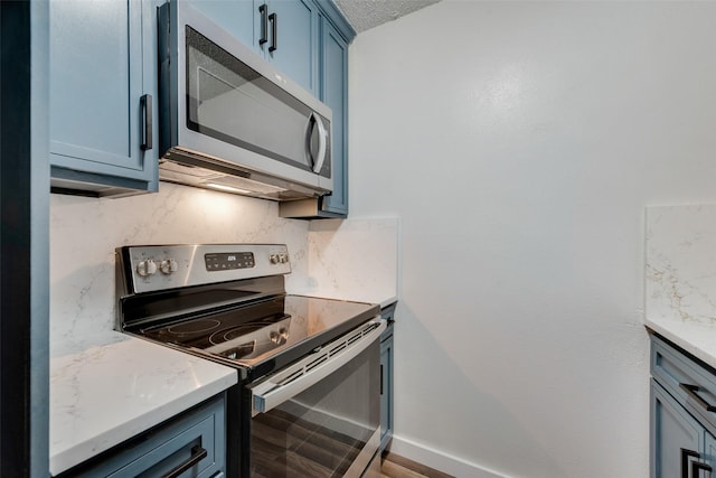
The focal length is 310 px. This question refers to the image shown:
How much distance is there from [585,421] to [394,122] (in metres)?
1.59

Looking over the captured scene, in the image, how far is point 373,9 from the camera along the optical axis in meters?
1.55

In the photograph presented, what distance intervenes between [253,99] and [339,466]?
50.2 inches

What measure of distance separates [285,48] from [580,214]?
4.53ft

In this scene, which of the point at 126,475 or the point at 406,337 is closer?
the point at 126,475

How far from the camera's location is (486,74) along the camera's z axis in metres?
1.43

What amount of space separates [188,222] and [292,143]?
1.71 ft

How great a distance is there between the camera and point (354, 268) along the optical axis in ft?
5.71

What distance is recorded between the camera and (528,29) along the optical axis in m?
1.35

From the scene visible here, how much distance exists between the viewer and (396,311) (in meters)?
1.63

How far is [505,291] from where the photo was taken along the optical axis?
1.39m

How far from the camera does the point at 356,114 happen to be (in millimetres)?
1745

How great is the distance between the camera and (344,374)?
1069 millimetres

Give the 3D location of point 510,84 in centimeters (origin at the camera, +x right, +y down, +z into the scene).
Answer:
(69, -69, 138)

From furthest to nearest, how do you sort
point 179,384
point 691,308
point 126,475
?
point 691,308, point 179,384, point 126,475

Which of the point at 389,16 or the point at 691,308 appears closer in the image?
the point at 691,308

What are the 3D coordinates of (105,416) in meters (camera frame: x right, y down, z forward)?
(-0.41, 0.29, 0.49)

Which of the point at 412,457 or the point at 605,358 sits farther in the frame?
the point at 412,457

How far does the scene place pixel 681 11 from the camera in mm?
1117

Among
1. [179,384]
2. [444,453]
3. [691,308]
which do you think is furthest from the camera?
[444,453]

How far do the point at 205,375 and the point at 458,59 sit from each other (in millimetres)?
1643

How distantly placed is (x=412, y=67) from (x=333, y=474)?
1.80 m

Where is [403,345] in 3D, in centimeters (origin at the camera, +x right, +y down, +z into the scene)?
(24, 56, 161)
